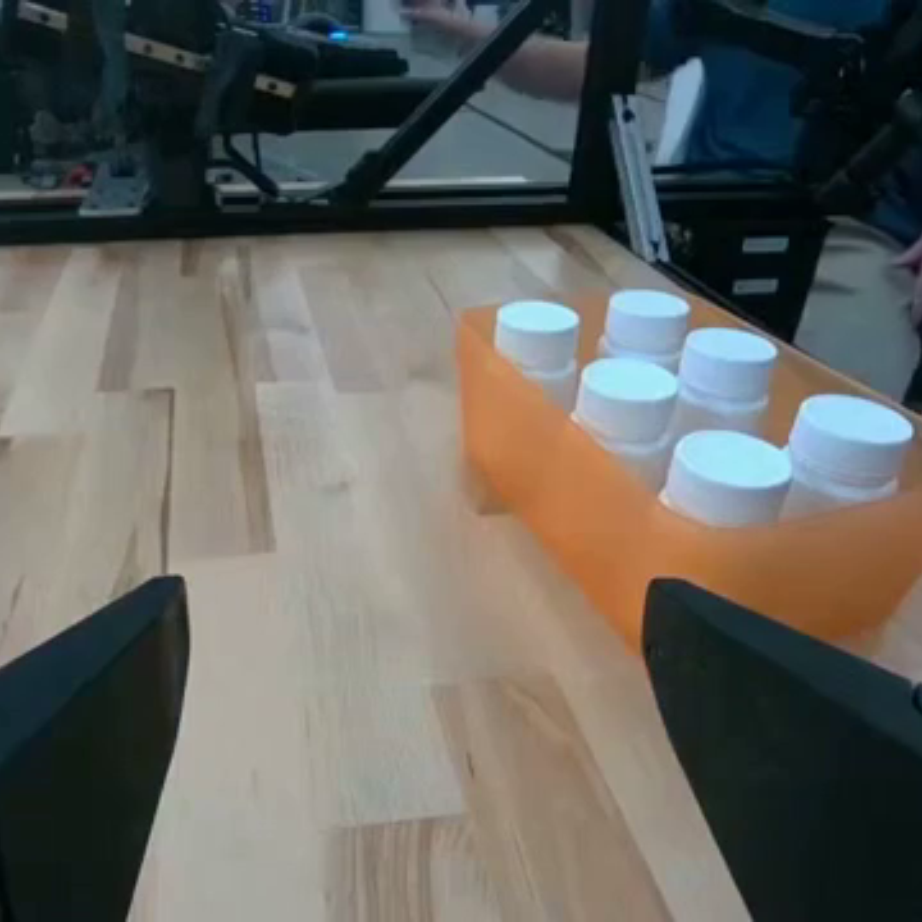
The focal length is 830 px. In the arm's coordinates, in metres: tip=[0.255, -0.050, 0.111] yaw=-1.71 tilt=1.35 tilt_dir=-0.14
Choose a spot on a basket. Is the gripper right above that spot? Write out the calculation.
Basket: at (623, 526)
Going straight down, the gripper lands: below the picture
Offset right in the picture ≈ 0.086 m
Offset up in the picture ≈ 0.147 m
Picture right, in the arm's axes = (cos(yaw), sin(yaw)) = (cos(-1.71), sin(-1.71)) = (-0.139, -0.990)
Picture up, in the arm's axes = (-sin(yaw), cos(yaw)) = (0.990, -0.139)
Move = offset right × picture right + offset up × picture up = 0.086 × (-0.139, -0.990) + 0.147 × (0.990, -0.139) = (0.134, -0.106) m
Target = tip + move = (0.255, -0.050) + (0.134, -0.106) = (0.389, -0.156) m
Distance to move = √(0.134² + (-0.106)²) = 0.171 m
Lined up (within 0.02 m)? 0.171 ≥ 0.02, so no
